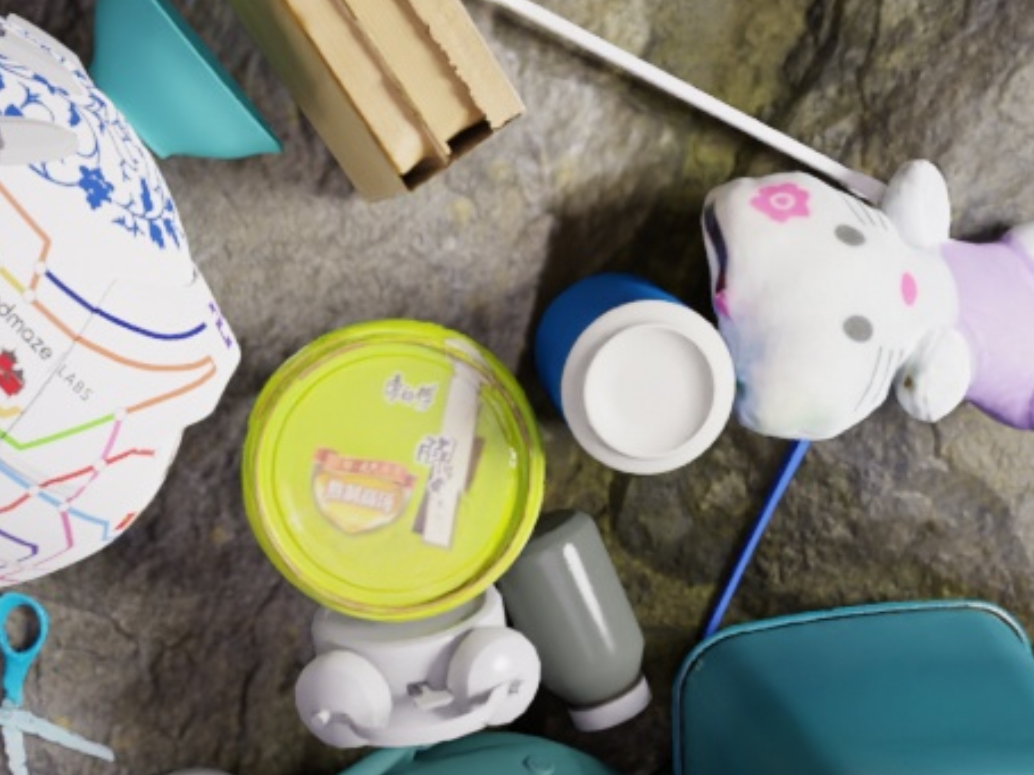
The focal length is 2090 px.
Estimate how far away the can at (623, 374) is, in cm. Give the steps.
Endpoints: (538, 374), (734, 374)
Physical size ≈ 9.4 cm
Apparent size = 734 - 538 = 196 px
Depth = focal length × physical size / apparent size = 2090 × 9.4 / 196 = 100.2 cm
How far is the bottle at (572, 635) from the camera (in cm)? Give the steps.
Endpoints: (540, 520), (628, 720)
Physical size ≈ 11.4 cm
Apparent size = √((628 - 540)² + (720 - 520)²) = 219 px
Depth = focal length × physical size / apparent size = 2090 × 11.4 / 219 = 108.8 cm
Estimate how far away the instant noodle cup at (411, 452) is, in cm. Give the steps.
Endpoints: (240, 469), (544, 469)
Physical size ≈ 15.1 cm
Apparent size = 544 - 240 = 304 px
Depth = focal length × physical size / apparent size = 2090 × 15.1 / 304 = 103.8 cm
